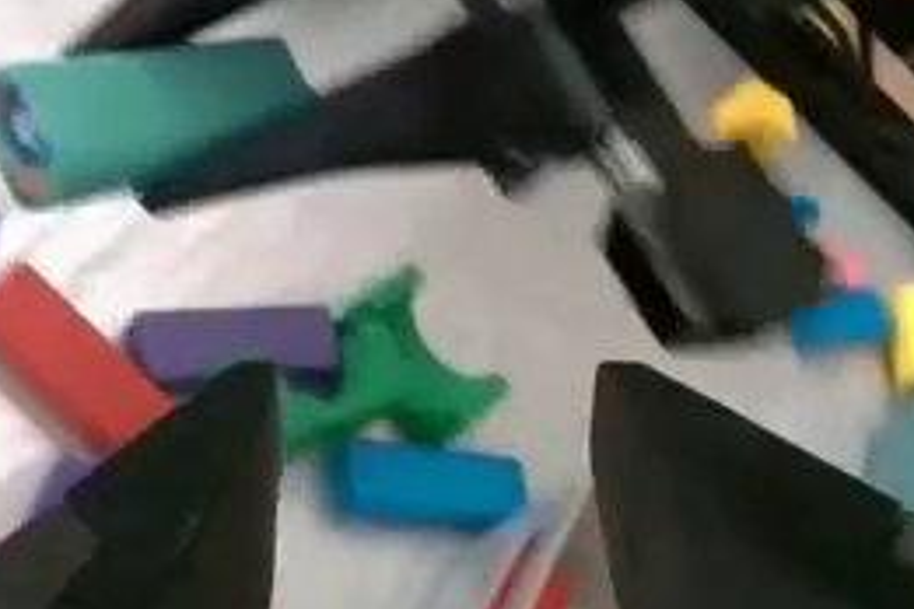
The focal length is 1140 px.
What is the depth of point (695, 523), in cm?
7.9
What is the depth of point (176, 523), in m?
0.072
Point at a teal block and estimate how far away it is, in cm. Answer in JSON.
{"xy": [183, 117], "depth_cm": 20.7}
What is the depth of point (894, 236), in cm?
66.0
